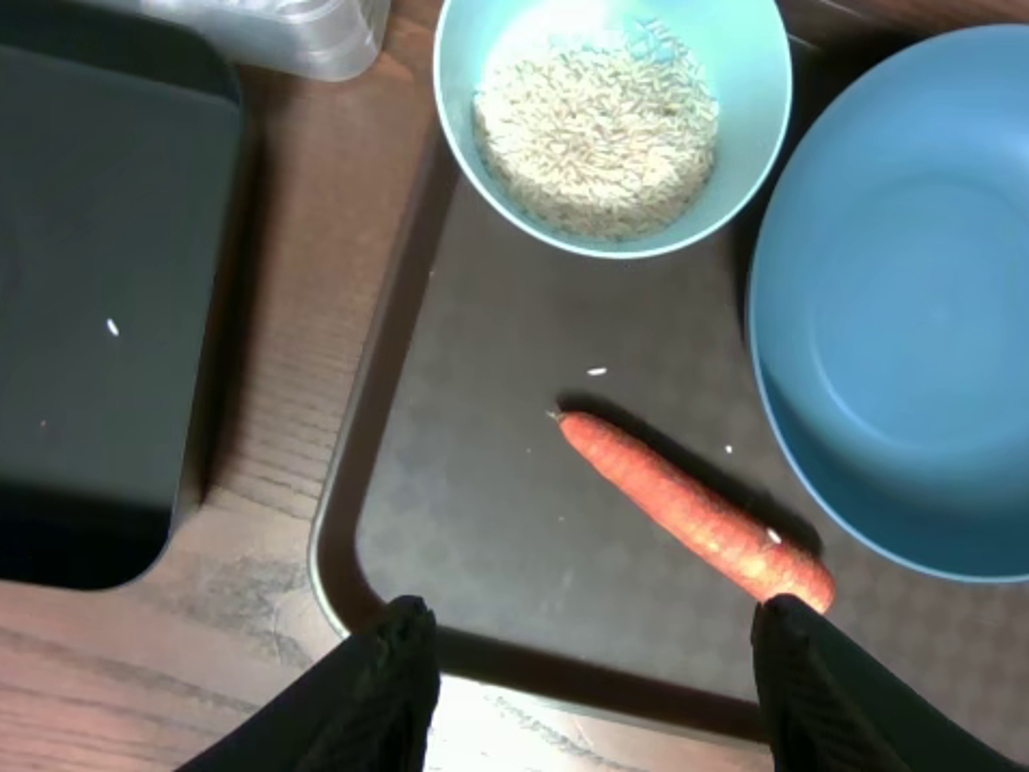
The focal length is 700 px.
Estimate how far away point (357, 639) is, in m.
0.078
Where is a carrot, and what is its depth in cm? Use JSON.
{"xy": [773, 568], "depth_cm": 26.9}
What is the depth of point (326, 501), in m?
0.267
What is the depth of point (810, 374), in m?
0.290
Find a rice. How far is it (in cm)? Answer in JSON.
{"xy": [596, 111], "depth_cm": 26.0}
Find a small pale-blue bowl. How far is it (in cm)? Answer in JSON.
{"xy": [730, 31], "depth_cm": 25.0}
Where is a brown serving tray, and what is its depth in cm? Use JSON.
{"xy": [471, 520], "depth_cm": 28.1}
